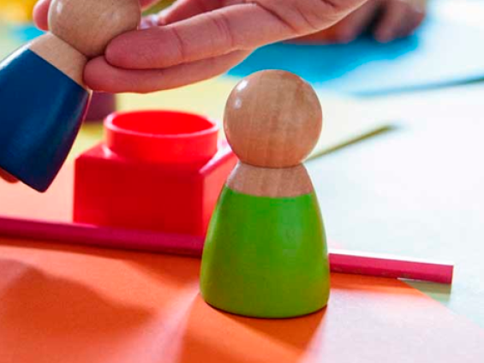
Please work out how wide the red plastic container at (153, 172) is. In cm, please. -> 6.0
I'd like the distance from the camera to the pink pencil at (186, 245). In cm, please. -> 54.0
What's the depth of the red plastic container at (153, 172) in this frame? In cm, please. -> 55.1
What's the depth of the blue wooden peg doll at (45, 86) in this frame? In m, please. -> 0.520
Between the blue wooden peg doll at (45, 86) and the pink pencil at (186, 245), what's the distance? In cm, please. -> 7.7
